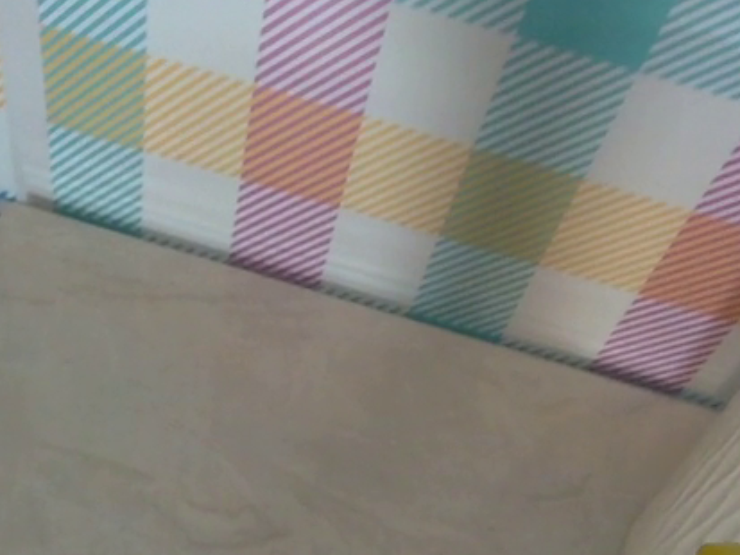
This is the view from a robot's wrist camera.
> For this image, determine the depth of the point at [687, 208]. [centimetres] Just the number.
55.4
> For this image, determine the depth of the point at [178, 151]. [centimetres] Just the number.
59.2
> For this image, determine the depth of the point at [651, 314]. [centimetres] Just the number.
61.8
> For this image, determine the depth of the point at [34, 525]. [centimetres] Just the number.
41.0
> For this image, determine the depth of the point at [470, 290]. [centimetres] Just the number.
63.1
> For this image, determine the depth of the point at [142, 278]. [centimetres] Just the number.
59.2
